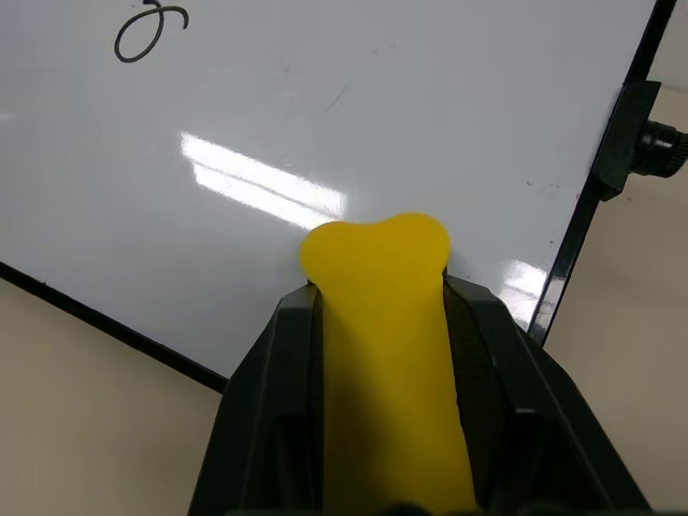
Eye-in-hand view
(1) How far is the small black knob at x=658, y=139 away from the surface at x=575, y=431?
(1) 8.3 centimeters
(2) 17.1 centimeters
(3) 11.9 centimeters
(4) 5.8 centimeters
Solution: (1)
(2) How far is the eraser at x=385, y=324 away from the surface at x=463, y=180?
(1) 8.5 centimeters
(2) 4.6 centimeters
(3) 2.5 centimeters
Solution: (2)
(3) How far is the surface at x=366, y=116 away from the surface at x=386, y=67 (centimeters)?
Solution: 1.6 centimeters.
